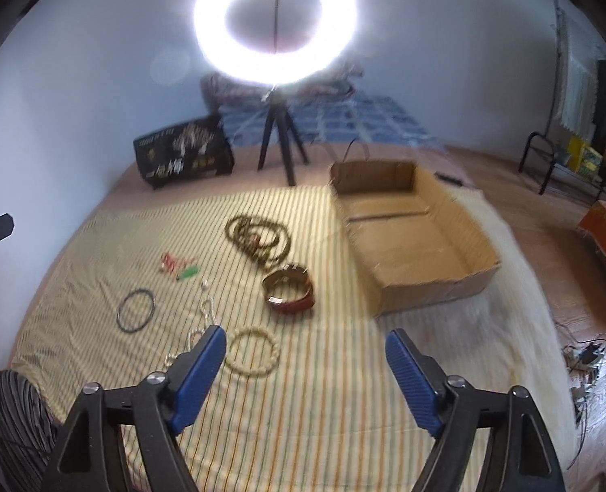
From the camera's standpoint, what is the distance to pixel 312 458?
6.22 inches

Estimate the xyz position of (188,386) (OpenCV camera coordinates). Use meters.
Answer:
(-0.038, 0.046, 0.067)

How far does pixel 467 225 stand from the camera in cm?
29.0

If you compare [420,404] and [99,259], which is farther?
[99,259]

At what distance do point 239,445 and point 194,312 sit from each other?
0.17 m

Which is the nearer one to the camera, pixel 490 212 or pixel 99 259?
pixel 99 259

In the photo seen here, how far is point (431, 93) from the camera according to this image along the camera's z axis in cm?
132.0

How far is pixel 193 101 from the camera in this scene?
967 mm

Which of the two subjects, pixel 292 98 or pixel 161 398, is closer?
pixel 161 398

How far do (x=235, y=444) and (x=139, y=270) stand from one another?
29.8 centimetres

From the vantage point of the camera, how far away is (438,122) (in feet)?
4.80

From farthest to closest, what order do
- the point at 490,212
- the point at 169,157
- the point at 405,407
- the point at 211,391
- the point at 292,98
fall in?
the point at 292,98 → the point at 169,157 → the point at 490,212 → the point at 211,391 → the point at 405,407

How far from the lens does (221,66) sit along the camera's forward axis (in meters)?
0.33

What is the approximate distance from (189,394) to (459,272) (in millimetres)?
328

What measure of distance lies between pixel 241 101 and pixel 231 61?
2.862 ft

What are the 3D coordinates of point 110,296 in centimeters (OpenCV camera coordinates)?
(-30.0, 7.3, 29.8)

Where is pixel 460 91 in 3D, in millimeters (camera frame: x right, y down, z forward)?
(1106, -1113, 1248)

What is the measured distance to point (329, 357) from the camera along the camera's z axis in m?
0.23

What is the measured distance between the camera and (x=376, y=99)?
127.7 centimetres

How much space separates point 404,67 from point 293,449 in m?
1.86

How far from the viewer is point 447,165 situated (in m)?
0.55

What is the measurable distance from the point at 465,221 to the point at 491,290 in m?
0.10

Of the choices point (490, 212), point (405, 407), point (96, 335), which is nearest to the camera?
point (405, 407)
